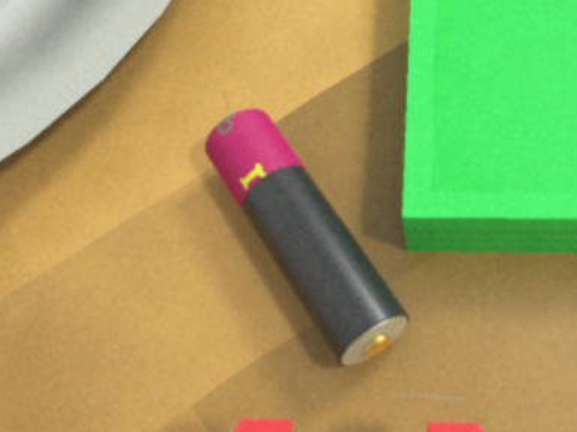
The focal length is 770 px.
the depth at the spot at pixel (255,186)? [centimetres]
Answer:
13.7 cm
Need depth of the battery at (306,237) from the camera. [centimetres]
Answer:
13.0 cm
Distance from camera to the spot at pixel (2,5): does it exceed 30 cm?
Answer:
nope
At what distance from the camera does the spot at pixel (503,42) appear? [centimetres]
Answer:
15.3 cm
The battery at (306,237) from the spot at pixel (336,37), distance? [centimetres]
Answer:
5.6 cm
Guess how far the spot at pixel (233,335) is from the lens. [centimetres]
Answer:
14.0 cm
